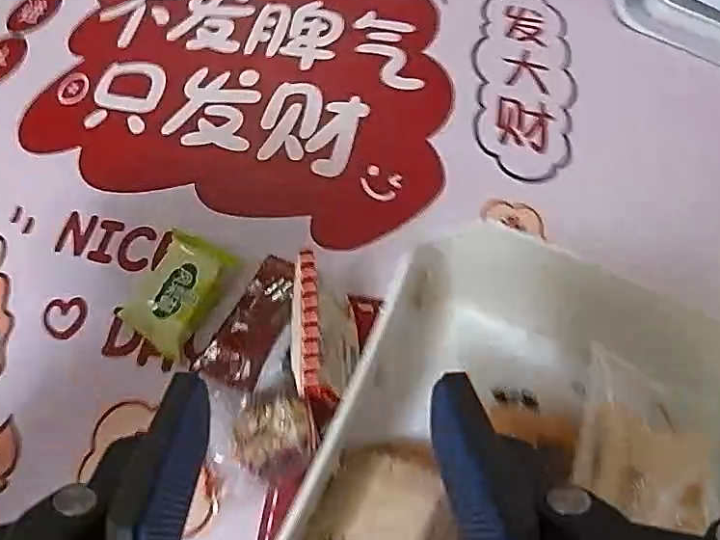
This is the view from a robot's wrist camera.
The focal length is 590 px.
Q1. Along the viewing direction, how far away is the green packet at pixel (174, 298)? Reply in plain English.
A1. The distance between the lens and the green packet at pixel (174, 298) is 33 centimeters.

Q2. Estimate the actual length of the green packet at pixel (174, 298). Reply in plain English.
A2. The estimate for the length of the green packet at pixel (174, 298) is 7 centimeters.

